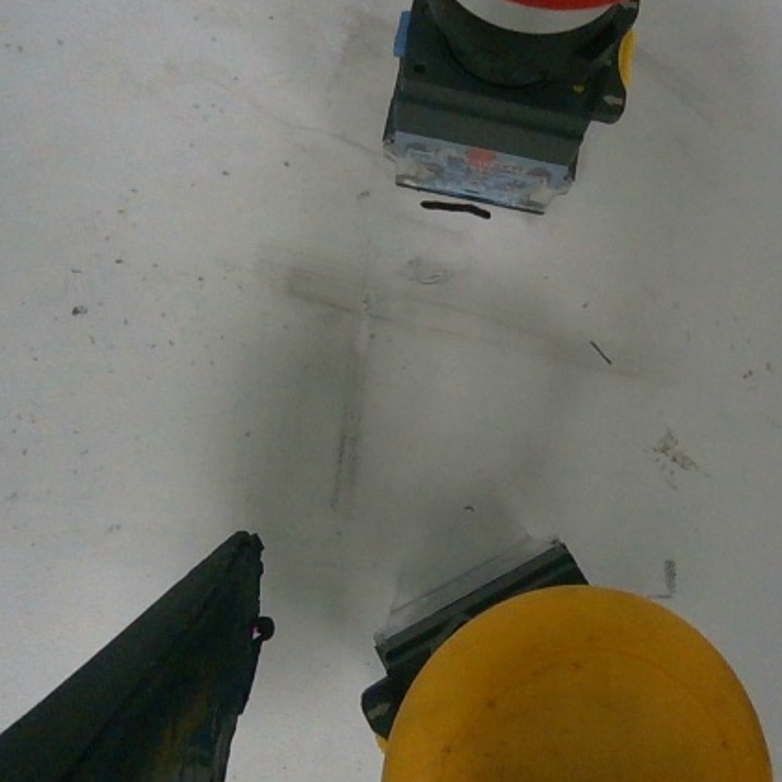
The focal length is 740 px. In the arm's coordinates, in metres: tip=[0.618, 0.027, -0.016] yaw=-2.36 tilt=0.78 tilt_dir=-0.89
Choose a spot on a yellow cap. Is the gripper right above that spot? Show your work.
Yellow cap: pixel (576, 704)
Where the gripper would land: (488, 540)
Gap right in the picture ≈ -0.001 m
Gap up in the picture ≈ -0.017 m
Picture right, in the arm's axes = (cos(yaw), sin(yaw)) = (cos(-2.36), sin(-2.36)) = (-0.710, -0.704)
Picture up, in the arm's axes = (-sin(yaw), cos(yaw)) = (0.704, -0.710)
Move = gap right × picture right + gap up × picture up = -0.001 × (-0.710, -0.704) + (-0.017) × (0.704, -0.710) = (-0.011, 0.013) m
New position = tip + move = (0.618, 0.027) + (-0.011, 0.013) = (0.607, 0.040) m
Distance to move = √((-0.011)² + 0.013²) = 0.017 m
Lined up (within 0.02 m)? 0.017 < 0.02, so yes
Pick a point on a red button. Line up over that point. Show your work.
Red button: pixel (521, 41)
Where the gripper would land: (488, 540)
Gap right in the picture ≈ -0.004 m
Gap up in the picture ≈ 0.065 m
Picture right, in the arm's axes = (cos(yaw), sin(yaw)) = (cos(-2.36), sin(-2.36)) = (-0.710, -0.704)
Picture up, in the arm's axes = (-sin(yaw), cos(yaw)) = (0.704, -0.710)
Move = gap right × picture right + gap up × picture up = -0.004 × (-0.710, -0.704) + 0.065 × (0.704, -0.710) = (0.049, -0.043) m
New position = tip + move = (0.618, 0.027) + (0.049, -0.043) = (0.667, -0.016) m
Distance to move = √(0.049² + (-0.043)²) = 0.065 m
Lined up to begin with (within 0.02 m)? 0.065 ≥ 0.02, so no
